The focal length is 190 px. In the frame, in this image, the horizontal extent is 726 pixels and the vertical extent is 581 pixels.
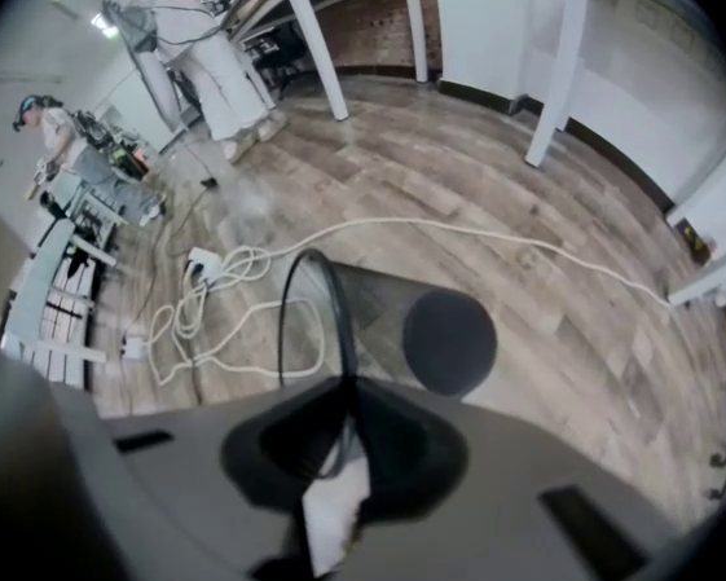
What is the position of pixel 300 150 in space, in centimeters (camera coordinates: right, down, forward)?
(-29.6, -68.5, 79.2)

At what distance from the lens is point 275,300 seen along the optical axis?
51.6 centimetres

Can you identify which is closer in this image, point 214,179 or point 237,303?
point 237,303

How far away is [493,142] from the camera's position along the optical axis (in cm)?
57.8

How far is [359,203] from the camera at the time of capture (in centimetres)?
58.0

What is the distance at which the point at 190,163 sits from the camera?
1.317 meters

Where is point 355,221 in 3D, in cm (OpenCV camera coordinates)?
(-2.2, -20.4, 55.6)

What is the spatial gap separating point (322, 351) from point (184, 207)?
1369 millimetres

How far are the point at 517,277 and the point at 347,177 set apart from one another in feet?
2.021

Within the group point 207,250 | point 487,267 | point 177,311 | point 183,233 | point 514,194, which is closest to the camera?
point 487,267

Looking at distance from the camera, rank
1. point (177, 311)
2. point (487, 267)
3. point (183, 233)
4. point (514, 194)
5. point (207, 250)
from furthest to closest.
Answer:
point (183, 233) → point (207, 250) → point (177, 311) → point (514, 194) → point (487, 267)

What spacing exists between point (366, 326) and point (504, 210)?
51.2 cm

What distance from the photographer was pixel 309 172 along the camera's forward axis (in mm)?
701

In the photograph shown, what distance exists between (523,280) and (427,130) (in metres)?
0.717

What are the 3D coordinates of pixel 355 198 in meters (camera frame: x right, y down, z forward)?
(-0.023, -0.298, 0.591)

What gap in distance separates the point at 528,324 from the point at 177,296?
1.196 metres

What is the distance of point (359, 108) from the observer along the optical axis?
866mm

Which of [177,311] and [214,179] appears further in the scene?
[214,179]

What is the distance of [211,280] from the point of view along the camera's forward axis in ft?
1.918

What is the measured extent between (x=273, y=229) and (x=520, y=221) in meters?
0.782

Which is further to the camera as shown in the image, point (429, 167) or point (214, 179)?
point (214, 179)

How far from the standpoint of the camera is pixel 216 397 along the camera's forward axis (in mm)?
442

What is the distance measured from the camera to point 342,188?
0.623m
